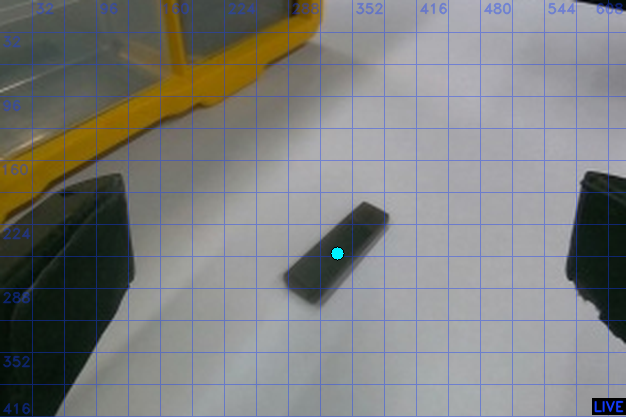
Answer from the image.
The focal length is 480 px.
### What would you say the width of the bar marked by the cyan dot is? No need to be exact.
around 0.02 metres

